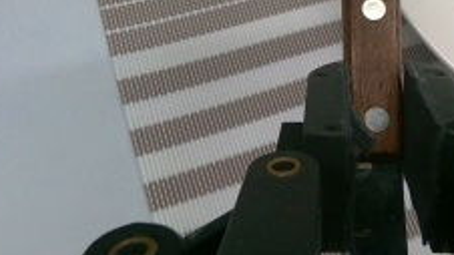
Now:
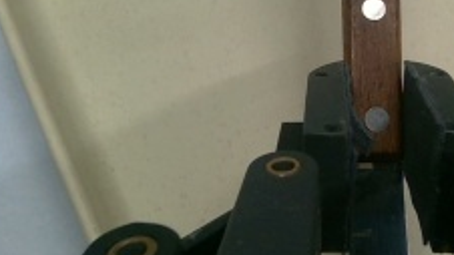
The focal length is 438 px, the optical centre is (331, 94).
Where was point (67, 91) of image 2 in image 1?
out of view
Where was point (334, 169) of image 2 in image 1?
on the gripper
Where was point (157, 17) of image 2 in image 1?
out of view
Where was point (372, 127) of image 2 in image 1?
moved
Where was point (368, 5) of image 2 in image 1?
moved
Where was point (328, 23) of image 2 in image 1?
out of view
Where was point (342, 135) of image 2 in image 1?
on the gripper
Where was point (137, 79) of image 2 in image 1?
out of view
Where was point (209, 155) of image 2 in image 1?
out of view
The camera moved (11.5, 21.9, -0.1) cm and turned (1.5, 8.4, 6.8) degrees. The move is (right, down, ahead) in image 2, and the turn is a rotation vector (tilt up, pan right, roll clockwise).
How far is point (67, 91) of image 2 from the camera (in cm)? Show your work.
Match in image 1: out of view, so can't triangulate
Depth ~ 11.4 cm
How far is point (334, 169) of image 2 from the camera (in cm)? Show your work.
Match in image 1: it moves with the camera, so can't triangulate
Depth ~ 7.7 cm
